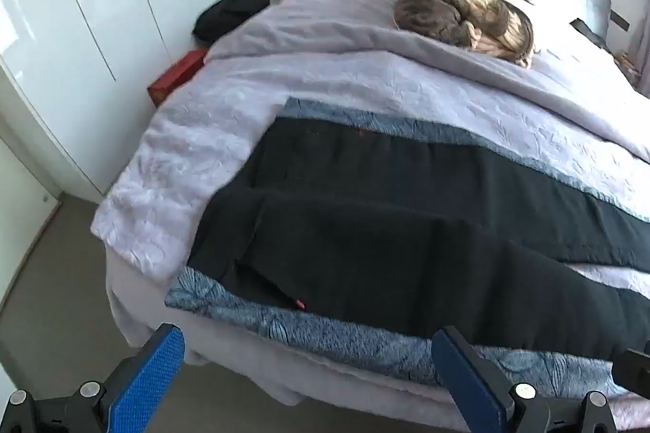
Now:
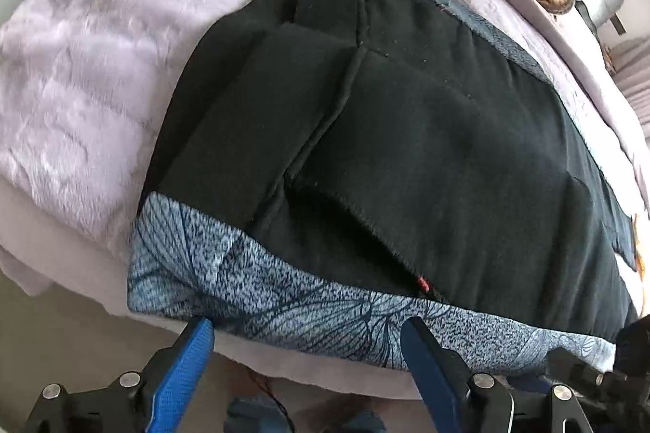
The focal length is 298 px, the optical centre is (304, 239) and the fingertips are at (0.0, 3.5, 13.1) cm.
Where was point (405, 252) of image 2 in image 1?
[287, 289]
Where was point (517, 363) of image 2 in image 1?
[381, 359]
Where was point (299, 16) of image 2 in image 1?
[257, 179]
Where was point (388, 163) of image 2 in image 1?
[279, 248]
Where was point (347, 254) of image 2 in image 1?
[262, 289]
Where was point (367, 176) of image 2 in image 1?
[268, 255]
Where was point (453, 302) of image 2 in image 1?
[322, 314]
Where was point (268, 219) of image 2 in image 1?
[227, 276]
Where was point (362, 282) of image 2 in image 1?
[265, 302]
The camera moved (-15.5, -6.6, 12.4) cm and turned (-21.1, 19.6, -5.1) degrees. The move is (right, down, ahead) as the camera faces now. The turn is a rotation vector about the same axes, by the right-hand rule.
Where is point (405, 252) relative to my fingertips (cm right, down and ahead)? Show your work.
In image 1: (287, 289)
Lens distortion: small
Without the rotation = (287, 289) rotated by (21.1, -19.6, 5.1) degrees = (177, 170)
Parallax in x = 177 - 405 = -228 px
Pixels from centre = 177 - 304 = -127 px
Depth = (focal length * move right - pixels from centre * move ahead) / parallax = (298 * (-15.5) - (-127) * 12.4) / (-228) = (-4619 - (-1574.8)) / (-228) = -3044.2 / (-228) = 13.4 cm
Right of the camera: about 4.7 cm
Down from the camera: about 0.6 cm
Offset = (right, down, depth) - fingertips = (4.7, 0.6, 13.4) - (0.0, 3.5, 13.1) = (4.7, -2.9, 0.3) cm
Would closing now pinch that exact spot? no
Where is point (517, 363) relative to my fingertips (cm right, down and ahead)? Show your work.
In image 1: (381, 359)
Lens distortion: too large to triangulate
Estimated depth: about 13.8 cm
Right of the camera: about 13.2 cm
Down from the camera: about 7.7 cm
Offset = (right, down, depth) - fingertips = (13.2, 7.7, 13.8) - (0.0, 3.5, 13.1) = (13.2, 4.2, 0.7) cm
Would closing now pinch that exact spot? no
